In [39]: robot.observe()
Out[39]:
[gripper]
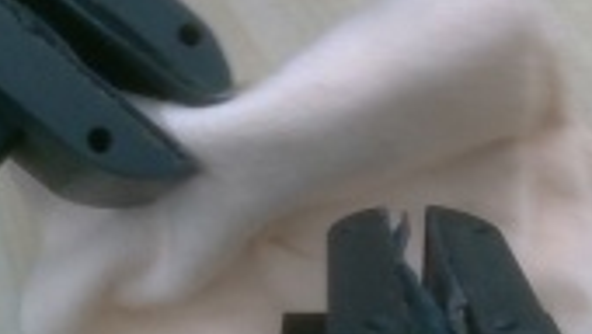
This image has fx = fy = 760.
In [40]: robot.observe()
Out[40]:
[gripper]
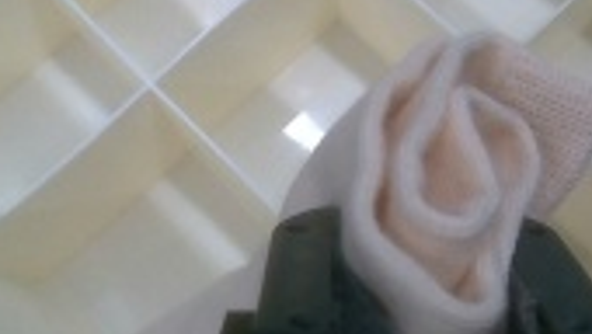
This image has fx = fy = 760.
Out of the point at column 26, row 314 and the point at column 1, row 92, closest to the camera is the point at column 26, row 314.
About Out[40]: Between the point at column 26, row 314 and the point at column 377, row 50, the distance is 131 millimeters.
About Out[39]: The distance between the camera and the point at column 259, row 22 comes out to 182 millimeters.
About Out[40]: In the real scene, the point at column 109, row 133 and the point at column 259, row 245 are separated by 58 millimeters, point to point.
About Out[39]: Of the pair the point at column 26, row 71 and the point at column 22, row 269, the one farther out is the point at column 22, row 269.
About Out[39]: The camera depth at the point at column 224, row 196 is 105 millimeters.
